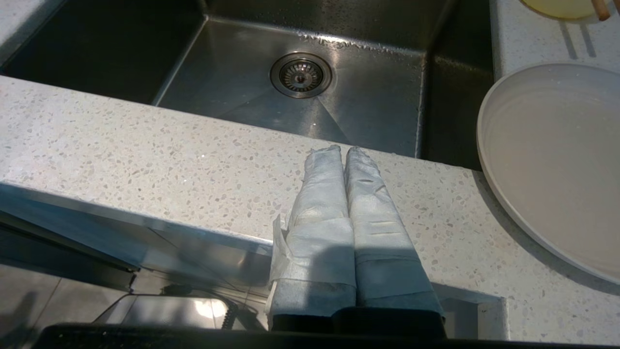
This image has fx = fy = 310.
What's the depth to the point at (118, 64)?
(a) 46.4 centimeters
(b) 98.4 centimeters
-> (a) 46.4 centimeters
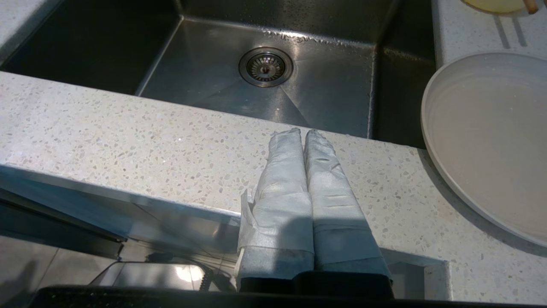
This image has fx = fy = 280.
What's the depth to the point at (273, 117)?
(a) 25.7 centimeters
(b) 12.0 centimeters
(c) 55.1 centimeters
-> (c) 55.1 centimeters
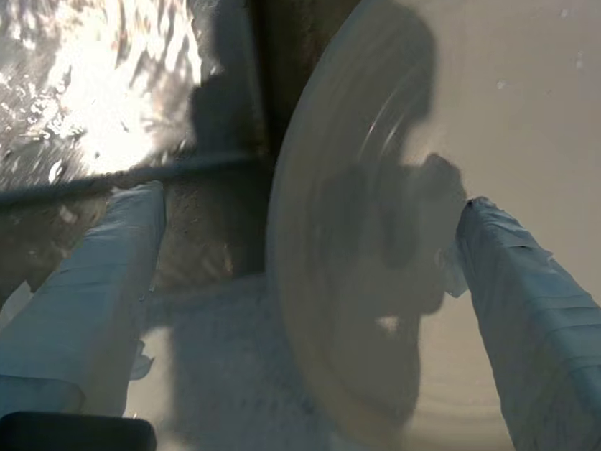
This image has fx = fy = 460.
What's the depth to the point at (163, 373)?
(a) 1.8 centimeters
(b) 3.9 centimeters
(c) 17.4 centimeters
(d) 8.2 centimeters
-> (c) 17.4 centimeters
